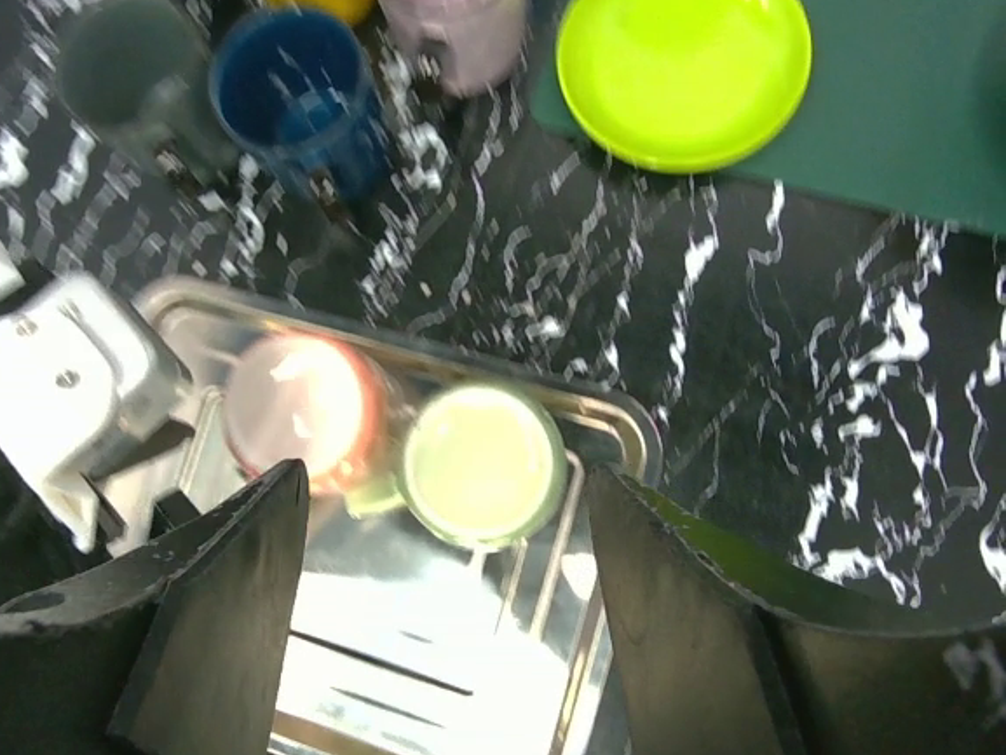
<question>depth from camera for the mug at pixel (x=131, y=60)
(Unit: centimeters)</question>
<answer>About 42.7cm.</answer>
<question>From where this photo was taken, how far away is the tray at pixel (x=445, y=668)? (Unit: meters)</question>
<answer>Its depth is about 0.399m.</answer>
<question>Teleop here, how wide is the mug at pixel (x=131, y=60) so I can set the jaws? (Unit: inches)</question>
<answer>roughly 3.2in</answer>
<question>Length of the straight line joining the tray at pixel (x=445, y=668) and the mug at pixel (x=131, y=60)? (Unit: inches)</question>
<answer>They're about 16.6in apart.</answer>
